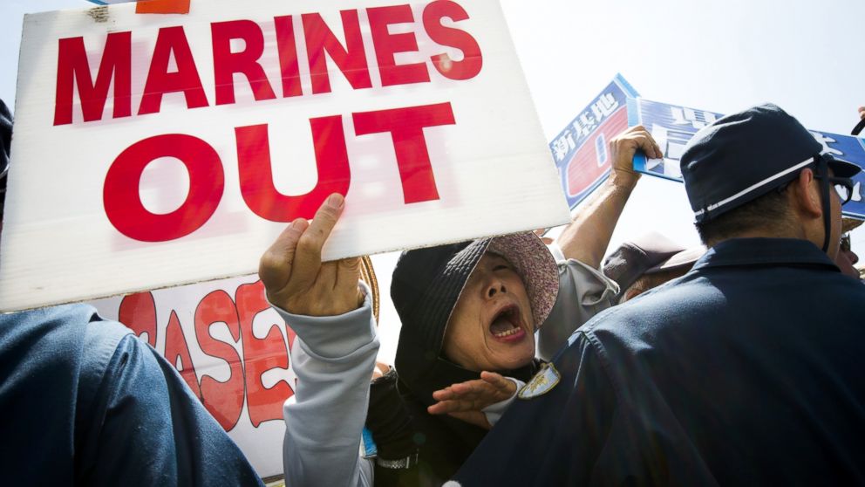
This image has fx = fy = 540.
the black uniform cap depth (from camera)	80.3 centimeters.
estimated depth of pixel column 297, row 72	67.7 centimeters.
measured depth of the pink and black hat	89.6 centimeters.
pixel column 770, row 380 depth (from camera)	63.8 centimeters.
